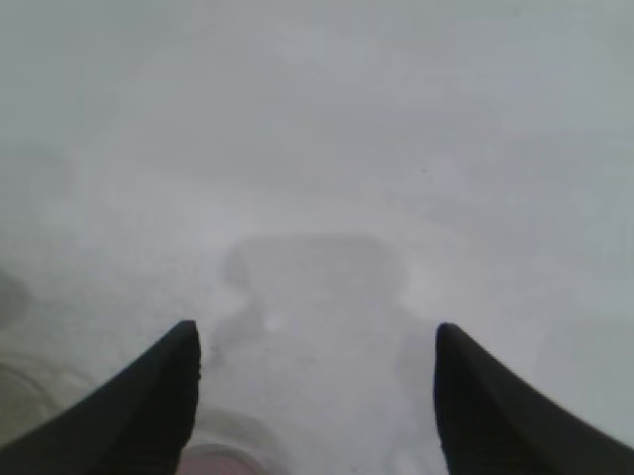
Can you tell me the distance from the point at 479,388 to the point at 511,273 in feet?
0.52

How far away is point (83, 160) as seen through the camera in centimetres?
25.1

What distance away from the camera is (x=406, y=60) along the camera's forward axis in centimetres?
26.3

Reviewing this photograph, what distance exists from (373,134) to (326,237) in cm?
5.8

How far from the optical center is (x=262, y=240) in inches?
9.51

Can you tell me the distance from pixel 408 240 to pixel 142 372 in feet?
0.55

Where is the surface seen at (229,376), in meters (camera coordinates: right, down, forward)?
(-0.041, 0.067, 0.228)

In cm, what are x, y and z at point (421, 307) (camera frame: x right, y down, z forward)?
(4.7, 3.7, 23.4)

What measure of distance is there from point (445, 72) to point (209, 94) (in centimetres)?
12.1

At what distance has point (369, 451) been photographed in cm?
22.1

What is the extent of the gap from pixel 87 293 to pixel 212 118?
103 mm

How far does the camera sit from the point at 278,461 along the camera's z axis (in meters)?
0.22

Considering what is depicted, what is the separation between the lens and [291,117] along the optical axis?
0.26m

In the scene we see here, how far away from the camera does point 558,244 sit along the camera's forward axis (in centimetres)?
24.1

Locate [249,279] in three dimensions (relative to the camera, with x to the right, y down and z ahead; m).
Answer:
(-0.033, 0.025, 0.237)

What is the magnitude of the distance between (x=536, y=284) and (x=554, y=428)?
17.2cm

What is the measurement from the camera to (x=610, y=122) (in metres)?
0.26

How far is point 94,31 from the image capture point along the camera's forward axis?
10.51 inches
